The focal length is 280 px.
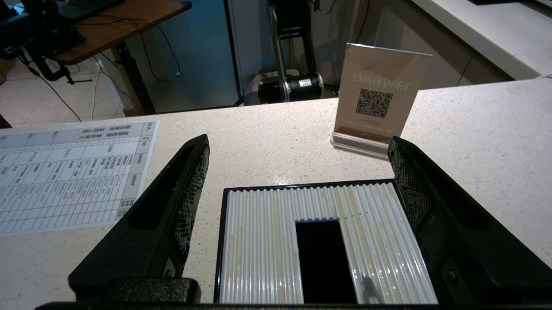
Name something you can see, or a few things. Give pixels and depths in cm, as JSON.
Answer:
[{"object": "printed sheet", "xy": [68, 172], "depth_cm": 42.2}]

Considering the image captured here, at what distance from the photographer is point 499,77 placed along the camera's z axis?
68.3cm

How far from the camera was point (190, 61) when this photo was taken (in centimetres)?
166.3

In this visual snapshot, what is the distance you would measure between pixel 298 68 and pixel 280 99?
0.355 metres

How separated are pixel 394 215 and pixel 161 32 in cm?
164.9

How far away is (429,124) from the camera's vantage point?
1.581ft

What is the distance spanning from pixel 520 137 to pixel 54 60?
1150 millimetres

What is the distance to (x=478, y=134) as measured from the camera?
0.461m

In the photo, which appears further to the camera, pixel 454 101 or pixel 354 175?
pixel 454 101

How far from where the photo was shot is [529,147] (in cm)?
43.7

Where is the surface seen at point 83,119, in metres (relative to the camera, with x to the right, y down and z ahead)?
(-1.258, -0.259, 1.804)

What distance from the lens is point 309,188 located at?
22.5cm

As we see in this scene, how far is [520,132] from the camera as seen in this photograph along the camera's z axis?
1.512 ft

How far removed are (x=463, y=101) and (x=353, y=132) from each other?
0.813 ft

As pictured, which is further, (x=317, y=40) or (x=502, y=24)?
(x=317, y=40)

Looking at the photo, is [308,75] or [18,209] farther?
[308,75]

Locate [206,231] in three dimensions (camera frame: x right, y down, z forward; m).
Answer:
(-0.088, 0.090, 0.351)

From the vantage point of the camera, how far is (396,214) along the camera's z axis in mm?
216
